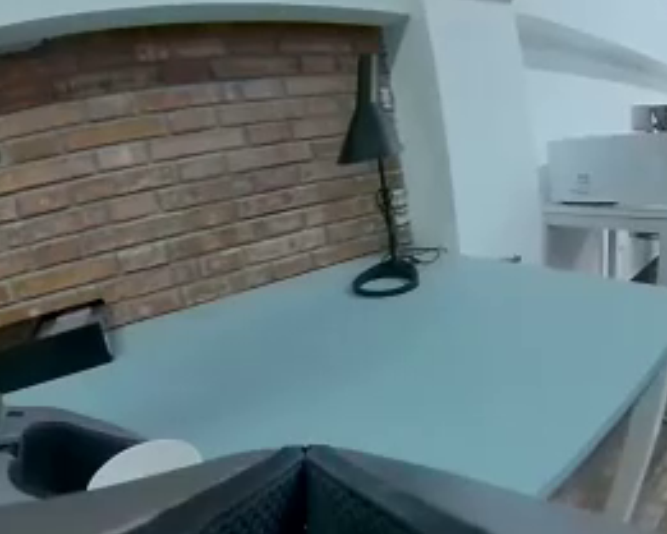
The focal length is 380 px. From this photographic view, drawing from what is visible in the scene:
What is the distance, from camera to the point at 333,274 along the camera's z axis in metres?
1.01

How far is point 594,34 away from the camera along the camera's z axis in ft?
4.76

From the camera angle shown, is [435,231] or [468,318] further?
[435,231]

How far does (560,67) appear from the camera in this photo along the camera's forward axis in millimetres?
1584

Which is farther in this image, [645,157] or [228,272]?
[645,157]

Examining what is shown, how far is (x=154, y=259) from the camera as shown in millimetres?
852

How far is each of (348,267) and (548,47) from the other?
1.47 m

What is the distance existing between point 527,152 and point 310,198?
29.23 inches

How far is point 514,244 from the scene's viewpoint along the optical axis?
1187 mm

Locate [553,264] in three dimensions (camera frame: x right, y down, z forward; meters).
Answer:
(1.045, -0.009, 1.700)

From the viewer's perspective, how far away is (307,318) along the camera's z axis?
744 mm

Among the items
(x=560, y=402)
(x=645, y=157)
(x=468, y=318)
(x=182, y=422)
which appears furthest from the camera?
(x=645, y=157)

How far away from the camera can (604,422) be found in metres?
0.33

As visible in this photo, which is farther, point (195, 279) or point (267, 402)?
point (195, 279)

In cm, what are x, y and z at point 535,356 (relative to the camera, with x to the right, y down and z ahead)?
(27.1, 12.0, 47.9)

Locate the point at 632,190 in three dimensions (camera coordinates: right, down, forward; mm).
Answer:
(1067, -266, 1171)

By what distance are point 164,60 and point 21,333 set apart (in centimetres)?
68.8

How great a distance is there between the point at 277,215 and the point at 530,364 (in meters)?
0.72

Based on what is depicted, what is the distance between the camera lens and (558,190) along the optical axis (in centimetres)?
142.8

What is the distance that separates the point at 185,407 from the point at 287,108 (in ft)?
2.59

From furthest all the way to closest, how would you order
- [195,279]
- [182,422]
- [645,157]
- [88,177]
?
1. [645,157]
2. [195,279]
3. [88,177]
4. [182,422]

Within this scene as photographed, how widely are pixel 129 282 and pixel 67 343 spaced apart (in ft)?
0.84

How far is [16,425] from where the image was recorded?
0.606ft
